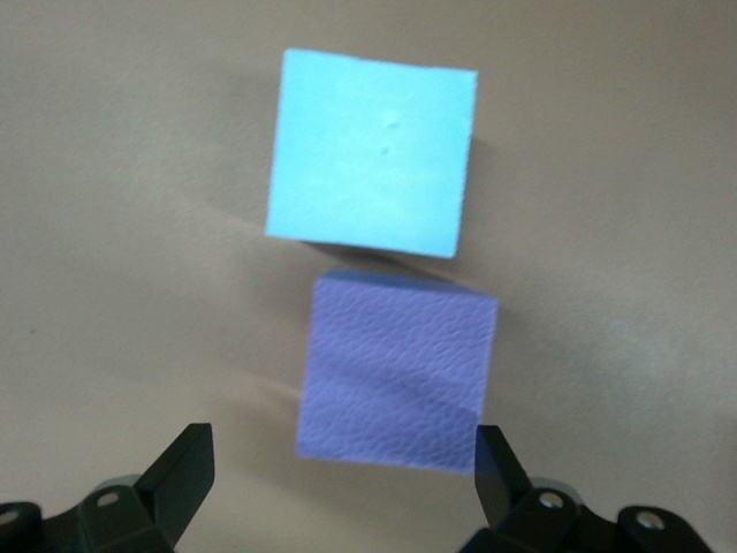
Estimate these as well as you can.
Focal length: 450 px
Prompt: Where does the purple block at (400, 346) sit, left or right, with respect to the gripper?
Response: right

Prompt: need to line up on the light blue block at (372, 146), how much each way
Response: right: 0.4 inches, then up: 4.2 inches

